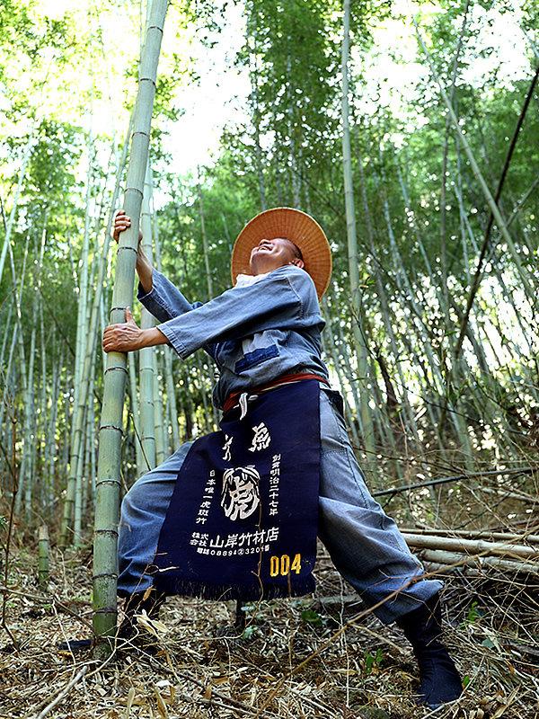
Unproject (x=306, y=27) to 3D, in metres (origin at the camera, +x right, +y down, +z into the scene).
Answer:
(0.33, -2.93, 5.31)

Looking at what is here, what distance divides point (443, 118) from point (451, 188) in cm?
109

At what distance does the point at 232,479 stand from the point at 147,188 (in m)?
1.94

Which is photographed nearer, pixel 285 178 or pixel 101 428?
pixel 101 428

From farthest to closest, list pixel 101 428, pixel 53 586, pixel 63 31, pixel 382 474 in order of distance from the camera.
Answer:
1. pixel 63 31
2. pixel 382 474
3. pixel 53 586
4. pixel 101 428

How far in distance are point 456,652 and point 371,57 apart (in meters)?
5.85

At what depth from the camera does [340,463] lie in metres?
1.78

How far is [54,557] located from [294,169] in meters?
3.78

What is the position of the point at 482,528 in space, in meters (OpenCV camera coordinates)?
(0.83, 0.66, 2.34)

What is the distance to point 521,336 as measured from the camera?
18.3ft

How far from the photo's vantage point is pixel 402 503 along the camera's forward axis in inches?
116

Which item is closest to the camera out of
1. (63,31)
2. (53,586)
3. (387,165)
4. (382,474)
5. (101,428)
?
(101,428)

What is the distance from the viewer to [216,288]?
7980 millimetres

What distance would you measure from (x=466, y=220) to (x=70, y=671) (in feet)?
20.2

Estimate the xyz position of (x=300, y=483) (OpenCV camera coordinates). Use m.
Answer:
(0.09, 0.35, 1.70)

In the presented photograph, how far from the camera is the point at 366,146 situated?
249 inches

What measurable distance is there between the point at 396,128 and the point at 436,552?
6.29 metres

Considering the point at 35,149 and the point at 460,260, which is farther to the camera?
the point at 460,260

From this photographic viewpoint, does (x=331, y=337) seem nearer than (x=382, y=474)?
No

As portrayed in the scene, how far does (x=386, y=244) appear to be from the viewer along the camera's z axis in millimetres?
6848

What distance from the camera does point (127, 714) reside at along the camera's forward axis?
1.22 m

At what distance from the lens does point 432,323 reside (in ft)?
9.60

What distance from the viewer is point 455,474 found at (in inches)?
115
